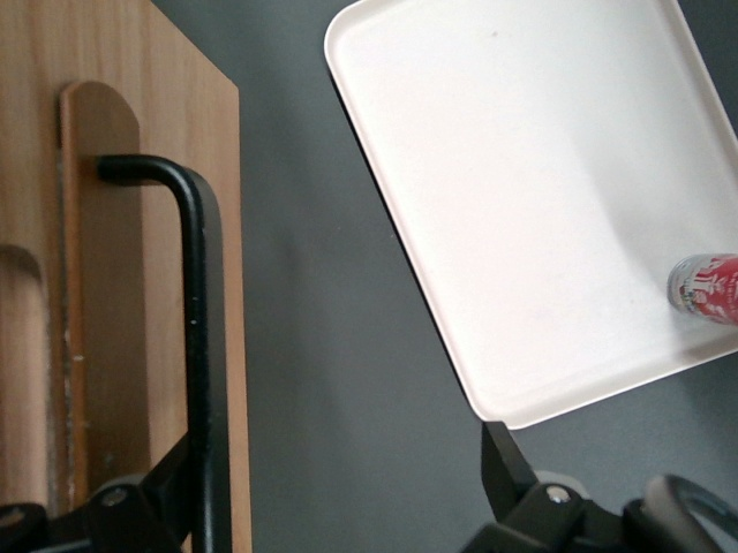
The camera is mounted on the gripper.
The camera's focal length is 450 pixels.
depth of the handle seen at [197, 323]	12.1 centimeters.
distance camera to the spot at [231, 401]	22.8 centimeters.
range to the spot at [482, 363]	38.3 centimeters.
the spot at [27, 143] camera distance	11.8 centimeters.
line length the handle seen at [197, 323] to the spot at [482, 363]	30.4 centimeters.
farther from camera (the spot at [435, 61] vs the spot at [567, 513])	The spot at [435, 61].
